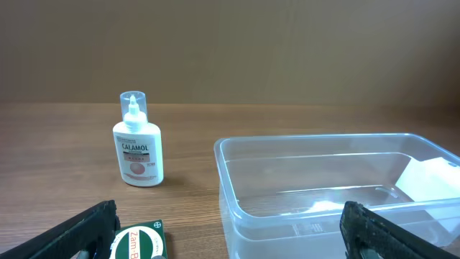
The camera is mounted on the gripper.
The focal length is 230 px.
Relative to the gripper, where exactly is the green Zam-Buk box at column 139, row 242: left/right, above/below, ahead/behind in inches? Roughly is fine. Spell it out.
left four inches; down five inches; forward four inches
How far is the container at column 292, row 176 from the end of the gripper fingers in inches? Roughly is fine. Spell it out.
eleven inches
i need the depth for the small Calamol bottle at column 136, row 133
(in inches) Roughly is fine. Spell it out.
twelve inches
lateral offset of the small Calamol bottle at column 136, row 133 from the gripper fingers in inches? Roughly is fine. Spell it out.
left five inches
